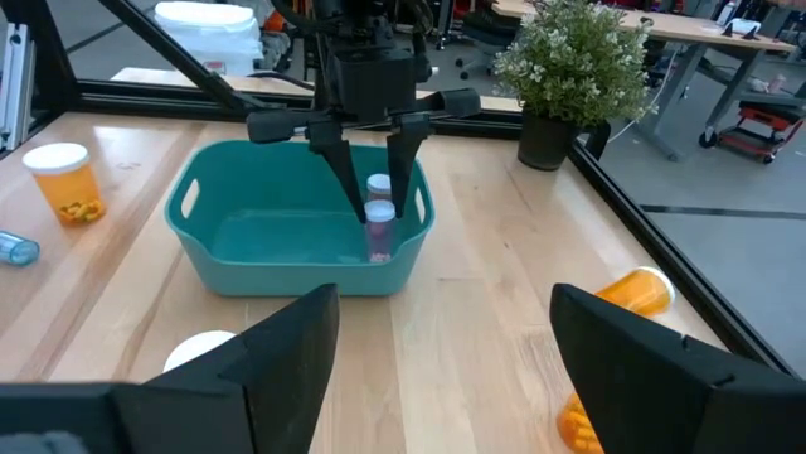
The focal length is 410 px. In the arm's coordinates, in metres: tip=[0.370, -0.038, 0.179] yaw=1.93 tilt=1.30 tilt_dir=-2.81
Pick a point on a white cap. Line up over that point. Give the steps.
White cap: pixel (57, 158)
Spot straight below the gripper: below the image
Gap right in the image ≈ -0.307 m
Gap up in the image ≈ 0.243 m
Image right, in the arm's axes = (cos(yaw), sin(yaw)) = (cos(1.93), sin(1.93)) = (-0.352, 0.936)
Image up, in the arm's axes = (-sin(yaw), cos(yaw)) = (-0.936, -0.352)
Move = gap right × image right + gap up × image up = -0.307 × (-0.352, 0.936) + 0.243 × (-0.936, -0.352) = (-0.119, -0.373) m
Target = tip + move = (0.370, -0.038) + (-0.119, -0.373) = (0.251, -0.411) m
Length of the move = √((-0.119)² + (-0.373)²) = 0.392 m
Already lined up (within 0.02 m)? 0.392 ≥ 0.02, so no
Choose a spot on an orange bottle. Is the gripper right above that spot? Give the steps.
Orange bottle: pixel (642, 291)
Spot straight below the gripper: below the image
Gap right in the image ≈ 0.211 m
Gap up in the image ≈ 0.174 m
Image right, in the arm's axes = (cos(yaw), sin(yaw)) = (cos(1.93), sin(1.93)) = (-0.352, 0.936)
Image up, in the arm's axes = (-sin(yaw), cos(yaw)) = (-0.936, -0.352)
Move = gap right × image right + gap up × image up = 0.211 × (-0.352, 0.936) + 0.174 × (-0.936, -0.352) = (-0.237, 0.136) m
Target = tip + move = (0.370, -0.038) + (-0.237, 0.136) = (0.133, 0.098) m
Length of the move = √((-0.237)² + 0.136²) = 0.273 m
Lined up (within 0.02 m)? 0.273 ≥ 0.02, so no
